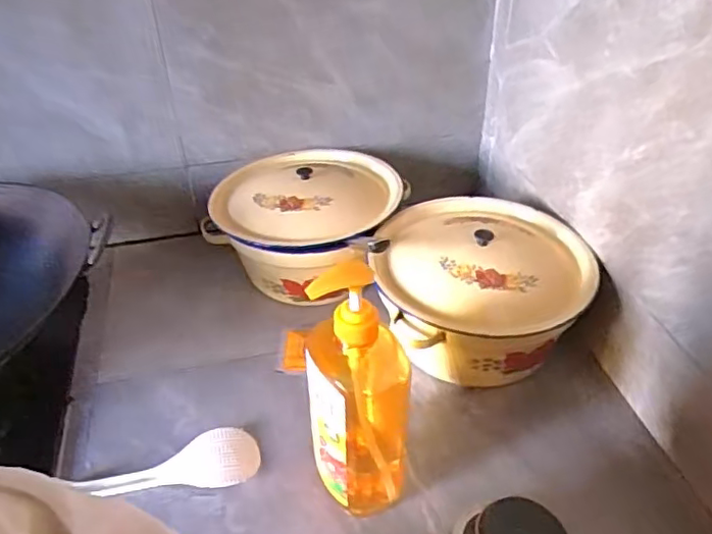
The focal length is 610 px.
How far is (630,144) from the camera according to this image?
0.60 metres

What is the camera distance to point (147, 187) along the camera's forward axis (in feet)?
2.76

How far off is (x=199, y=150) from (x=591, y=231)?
51.3 cm

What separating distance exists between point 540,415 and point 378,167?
37.5cm

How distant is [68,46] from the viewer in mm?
708

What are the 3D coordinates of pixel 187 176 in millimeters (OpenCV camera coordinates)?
(-235, -126, 846)

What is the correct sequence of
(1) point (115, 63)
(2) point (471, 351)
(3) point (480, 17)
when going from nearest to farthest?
1. (2) point (471, 351)
2. (1) point (115, 63)
3. (3) point (480, 17)

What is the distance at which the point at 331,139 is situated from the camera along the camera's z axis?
0.87 m

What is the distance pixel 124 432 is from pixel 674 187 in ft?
1.96

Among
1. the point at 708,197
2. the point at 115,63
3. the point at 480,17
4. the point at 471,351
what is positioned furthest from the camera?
the point at 480,17

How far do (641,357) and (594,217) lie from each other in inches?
6.33

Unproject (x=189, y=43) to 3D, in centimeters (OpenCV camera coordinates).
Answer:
(-19.8, -26.5, 71.9)

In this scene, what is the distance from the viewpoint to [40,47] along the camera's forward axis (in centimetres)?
70.6

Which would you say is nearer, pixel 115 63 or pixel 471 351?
pixel 471 351

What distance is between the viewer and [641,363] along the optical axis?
654mm

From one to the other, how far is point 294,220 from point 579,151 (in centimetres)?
34.1

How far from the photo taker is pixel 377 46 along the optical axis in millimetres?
802

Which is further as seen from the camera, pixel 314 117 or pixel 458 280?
pixel 314 117

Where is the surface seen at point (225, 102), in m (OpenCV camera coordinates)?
(-0.169, -0.215, 0.791)

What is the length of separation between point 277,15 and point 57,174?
13.97 inches

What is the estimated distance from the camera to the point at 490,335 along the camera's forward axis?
0.60m

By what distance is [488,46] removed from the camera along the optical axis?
83.0cm
